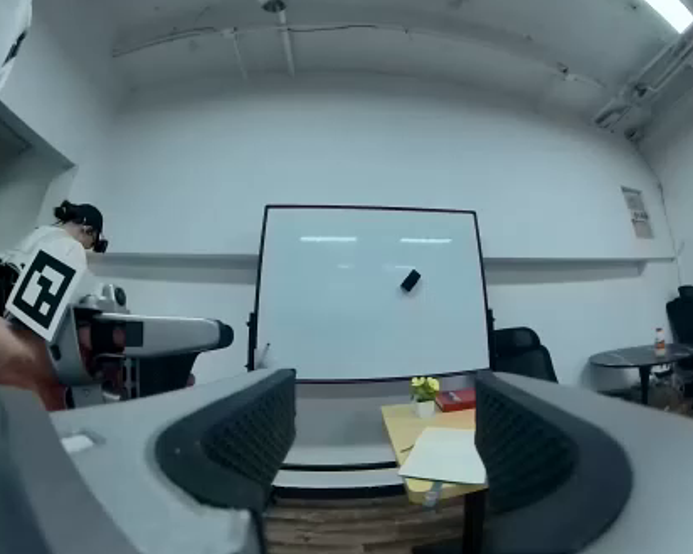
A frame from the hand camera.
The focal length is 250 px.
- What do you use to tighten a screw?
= A screwdriver
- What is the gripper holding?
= The gripper isn't holding anything; its jaws are open and empty.
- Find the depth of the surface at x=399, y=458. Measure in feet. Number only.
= 2.1
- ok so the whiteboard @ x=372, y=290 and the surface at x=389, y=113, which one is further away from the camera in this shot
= surface at x=389, y=113
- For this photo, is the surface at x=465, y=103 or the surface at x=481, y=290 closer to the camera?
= surface at x=481, y=290
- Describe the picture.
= Seen between two open gripper jaws, a white room has a large whiteboard on a stand, a small table with a potted plant and paper, and a person in a dark cap beside robotic equipment on the left.
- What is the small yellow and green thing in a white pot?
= It is a small potted plant with yellow flowers.
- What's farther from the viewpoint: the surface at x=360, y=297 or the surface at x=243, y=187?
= surface at x=243, y=187
